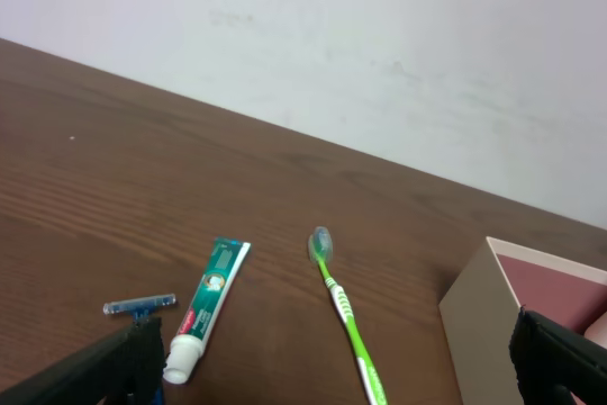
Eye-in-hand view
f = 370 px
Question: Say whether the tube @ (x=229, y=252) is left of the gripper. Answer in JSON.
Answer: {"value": true}

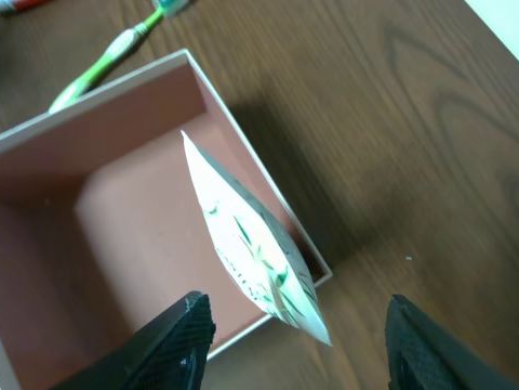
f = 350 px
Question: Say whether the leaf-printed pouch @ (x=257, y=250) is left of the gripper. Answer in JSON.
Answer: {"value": true}

